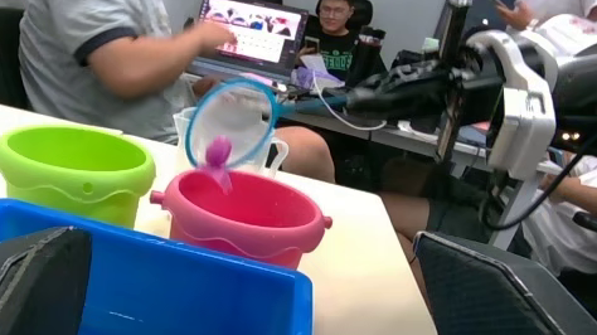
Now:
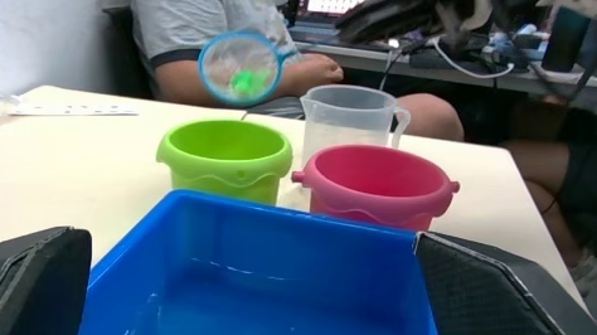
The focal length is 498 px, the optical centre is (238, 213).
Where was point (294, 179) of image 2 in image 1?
[152, 200]
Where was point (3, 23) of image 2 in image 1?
out of view
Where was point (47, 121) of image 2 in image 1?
out of view
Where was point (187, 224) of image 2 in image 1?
hidden
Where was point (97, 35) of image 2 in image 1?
out of view
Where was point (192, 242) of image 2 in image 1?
hidden
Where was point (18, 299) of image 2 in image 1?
on the gripper
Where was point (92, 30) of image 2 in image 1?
out of view
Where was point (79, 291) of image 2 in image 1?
on the gripper
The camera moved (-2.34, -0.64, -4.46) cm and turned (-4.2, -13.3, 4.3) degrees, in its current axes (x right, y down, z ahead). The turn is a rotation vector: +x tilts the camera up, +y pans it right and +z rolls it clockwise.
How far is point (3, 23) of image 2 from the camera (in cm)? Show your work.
Match in image 1: out of view, so can't triangulate
Estimated depth ≈ 79.2 cm
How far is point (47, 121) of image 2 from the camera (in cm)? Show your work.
Match in image 1: out of view, so can't triangulate
Estimated depth ≈ 73.5 cm
